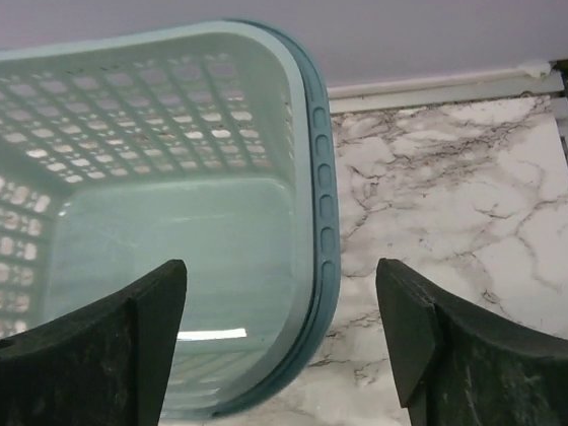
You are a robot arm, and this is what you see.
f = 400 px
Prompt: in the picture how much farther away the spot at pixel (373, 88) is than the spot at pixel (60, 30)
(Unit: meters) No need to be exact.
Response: Approximately 0.06 m

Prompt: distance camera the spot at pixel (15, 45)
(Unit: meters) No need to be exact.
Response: Approximately 0.34 m

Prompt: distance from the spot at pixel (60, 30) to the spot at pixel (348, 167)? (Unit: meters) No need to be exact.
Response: Approximately 0.26 m

